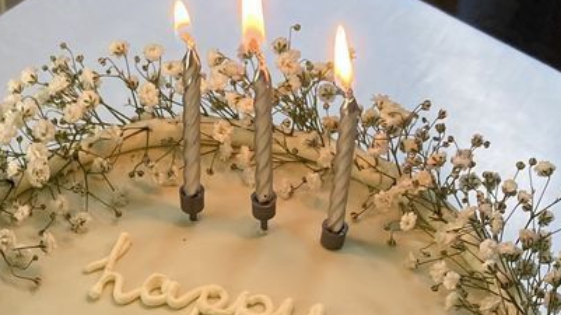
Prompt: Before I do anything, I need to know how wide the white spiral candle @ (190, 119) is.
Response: Approximately 0.2 inches.

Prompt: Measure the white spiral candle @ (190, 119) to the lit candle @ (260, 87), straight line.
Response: Close to 1.2 inches.

